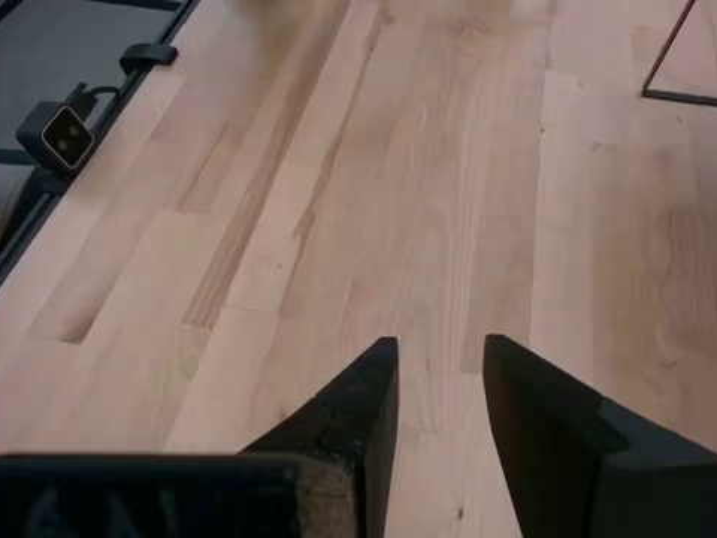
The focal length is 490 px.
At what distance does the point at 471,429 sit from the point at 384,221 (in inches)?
7.22

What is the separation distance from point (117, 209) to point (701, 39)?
63.3 centimetres

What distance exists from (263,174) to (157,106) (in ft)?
0.50

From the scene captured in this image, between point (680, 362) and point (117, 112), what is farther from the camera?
point (117, 112)

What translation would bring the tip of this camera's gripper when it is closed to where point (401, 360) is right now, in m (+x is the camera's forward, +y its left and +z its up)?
(0.242, -0.014, -0.047)

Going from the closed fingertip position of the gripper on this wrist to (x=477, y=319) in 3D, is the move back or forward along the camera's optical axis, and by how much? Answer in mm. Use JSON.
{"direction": "forward", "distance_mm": 255}

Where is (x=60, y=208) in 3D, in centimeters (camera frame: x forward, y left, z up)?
(44.6, 26.4, 5.4)

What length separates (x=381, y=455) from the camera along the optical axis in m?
0.07

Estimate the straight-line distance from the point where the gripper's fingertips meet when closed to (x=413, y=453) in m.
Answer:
0.23

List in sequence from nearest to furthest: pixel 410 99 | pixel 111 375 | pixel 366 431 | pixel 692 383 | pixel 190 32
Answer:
pixel 366 431 < pixel 692 383 < pixel 111 375 < pixel 410 99 < pixel 190 32

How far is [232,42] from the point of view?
0.56m

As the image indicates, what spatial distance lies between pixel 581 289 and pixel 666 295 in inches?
2.59

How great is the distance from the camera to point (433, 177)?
438mm

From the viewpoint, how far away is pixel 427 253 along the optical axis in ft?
1.30

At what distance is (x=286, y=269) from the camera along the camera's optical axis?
397 mm

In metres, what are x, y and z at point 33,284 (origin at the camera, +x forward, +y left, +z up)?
(0.406, 0.261, -0.013)

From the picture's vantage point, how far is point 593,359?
13.36 inches

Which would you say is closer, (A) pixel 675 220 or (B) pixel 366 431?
(B) pixel 366 431

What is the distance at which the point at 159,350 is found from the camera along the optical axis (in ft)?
1.21

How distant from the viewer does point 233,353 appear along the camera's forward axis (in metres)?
0.36

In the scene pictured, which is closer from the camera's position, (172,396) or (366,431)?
(366,431)

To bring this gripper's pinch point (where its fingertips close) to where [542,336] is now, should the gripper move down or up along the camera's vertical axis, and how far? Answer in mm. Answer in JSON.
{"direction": "down", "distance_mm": 31}

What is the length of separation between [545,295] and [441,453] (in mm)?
147

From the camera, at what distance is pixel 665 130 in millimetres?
449

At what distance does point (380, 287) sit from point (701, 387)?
24.1cm

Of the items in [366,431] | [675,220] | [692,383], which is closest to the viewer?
[366,431]

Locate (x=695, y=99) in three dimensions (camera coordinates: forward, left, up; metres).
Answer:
(0.468, -0.340, 0.171)
